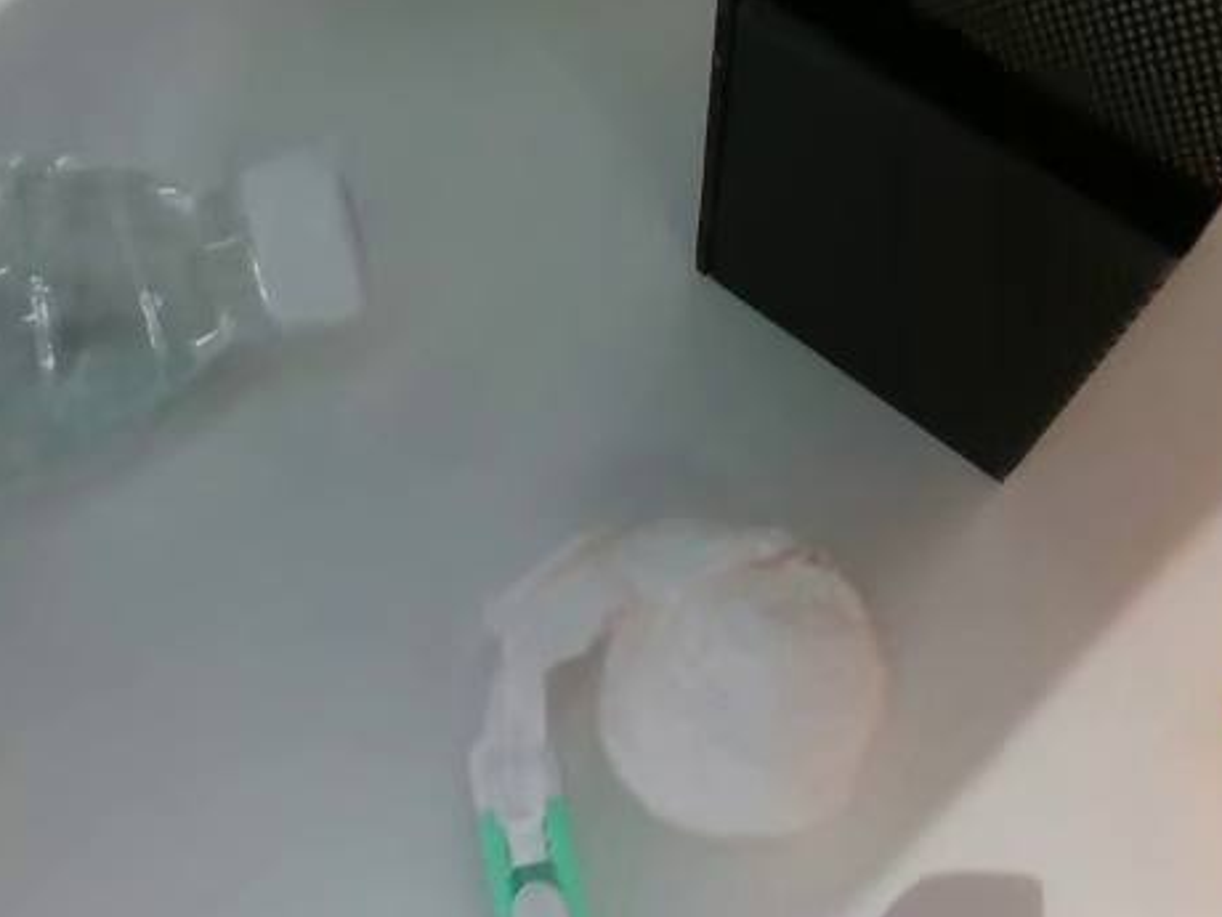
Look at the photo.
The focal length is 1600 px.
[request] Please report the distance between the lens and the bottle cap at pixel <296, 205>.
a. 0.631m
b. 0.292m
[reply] b. 0.292m
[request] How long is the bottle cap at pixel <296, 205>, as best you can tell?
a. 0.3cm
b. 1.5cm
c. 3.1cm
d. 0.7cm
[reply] c. 3.1cm
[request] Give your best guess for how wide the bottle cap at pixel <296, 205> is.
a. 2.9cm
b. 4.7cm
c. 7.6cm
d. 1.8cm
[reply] d. 1.8cm
